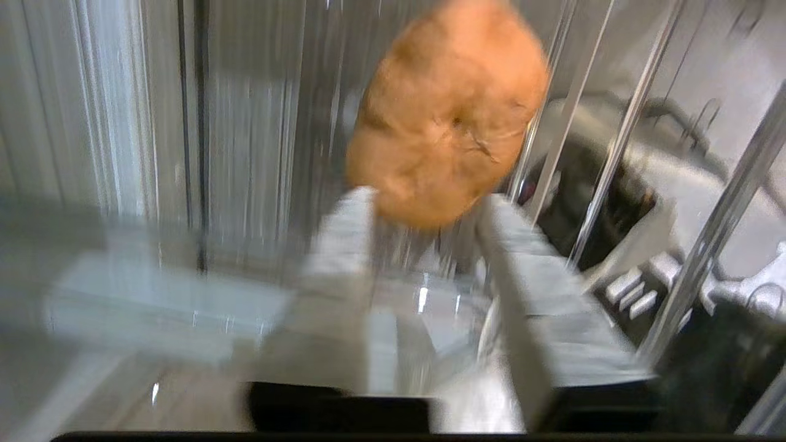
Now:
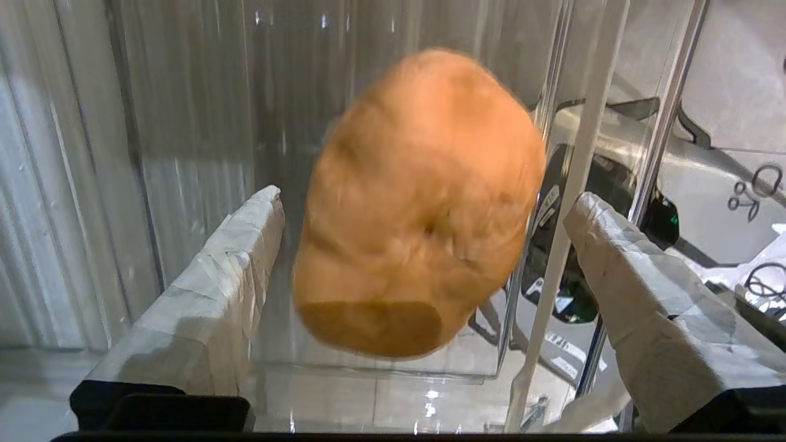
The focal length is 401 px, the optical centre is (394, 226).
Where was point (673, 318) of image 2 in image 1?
[644, 186]
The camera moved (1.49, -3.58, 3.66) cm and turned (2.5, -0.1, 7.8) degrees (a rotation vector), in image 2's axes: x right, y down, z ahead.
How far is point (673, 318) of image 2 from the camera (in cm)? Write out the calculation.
Same point in image 1: (644, 186)
Lens distortion: small
Without the rotation = (644, 186) rotated by (-2.5, 0.1, -7.8) degrees = (637, 170)
Shift in y = 170 - 318 = -148 px
Pixels from centre = 170 - 226 = -56 px
Depth = (focal length * move down - pixels from centre * move ahead) / shift = (401 * (-3.58) - (-56) * 3.66) / (-148) = (-1435.58 - (-204.96)) / (-148) = -1230.62 / (-148) = 8.3 cm
